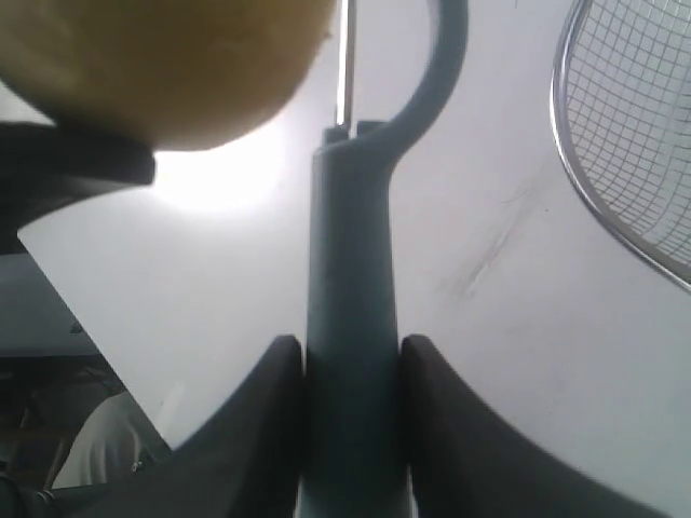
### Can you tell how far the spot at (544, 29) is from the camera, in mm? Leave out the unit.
315

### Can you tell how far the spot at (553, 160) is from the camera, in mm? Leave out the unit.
291

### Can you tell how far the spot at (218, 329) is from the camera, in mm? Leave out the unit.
451

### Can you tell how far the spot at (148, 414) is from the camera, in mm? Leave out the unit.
489

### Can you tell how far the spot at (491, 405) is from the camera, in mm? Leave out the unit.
279

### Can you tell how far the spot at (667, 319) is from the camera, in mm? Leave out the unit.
237

